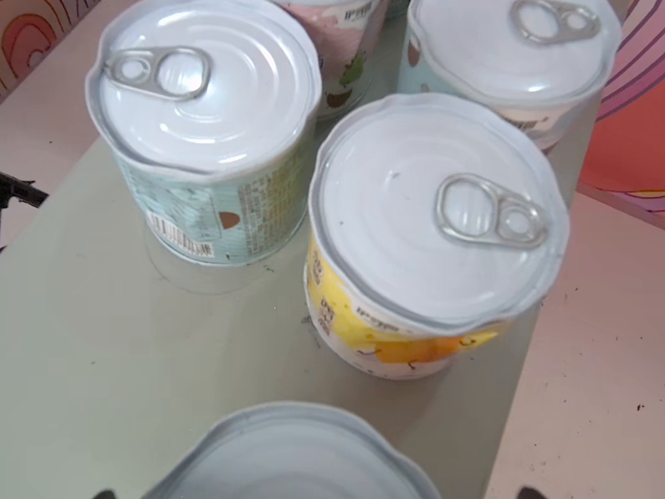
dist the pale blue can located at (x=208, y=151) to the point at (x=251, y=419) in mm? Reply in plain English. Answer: The distance separating the pale blue can located at (x=208, y=151) and the point at (x=251, y=419) is roughly 75 mm.
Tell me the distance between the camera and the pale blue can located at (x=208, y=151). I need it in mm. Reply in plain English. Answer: The distance from the camera to the pale blue can located at (x=208, y=151) is 131 mm.
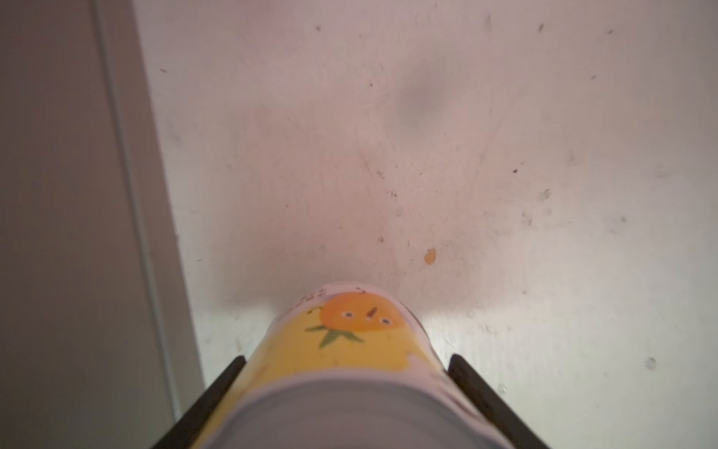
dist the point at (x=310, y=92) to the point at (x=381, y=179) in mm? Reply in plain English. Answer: The distance separating the point at (x=310, y=92) and the point at (x=381, y=179) is roughly 54 mm.
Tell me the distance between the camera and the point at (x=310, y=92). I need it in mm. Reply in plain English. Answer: The distance from the camera to the point at (x=310, y=92) is 126 mm.
